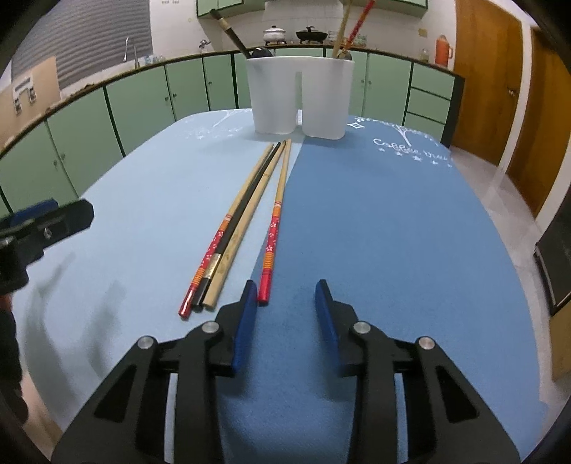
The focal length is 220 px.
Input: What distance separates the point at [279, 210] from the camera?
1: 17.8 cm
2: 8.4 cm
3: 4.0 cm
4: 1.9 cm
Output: 1
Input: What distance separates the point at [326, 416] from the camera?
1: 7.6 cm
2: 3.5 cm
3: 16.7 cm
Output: 1
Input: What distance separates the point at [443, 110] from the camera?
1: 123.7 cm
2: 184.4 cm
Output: 1
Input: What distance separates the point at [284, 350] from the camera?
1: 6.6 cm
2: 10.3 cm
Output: 2
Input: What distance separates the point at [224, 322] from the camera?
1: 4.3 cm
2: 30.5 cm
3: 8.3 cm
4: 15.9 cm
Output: 3
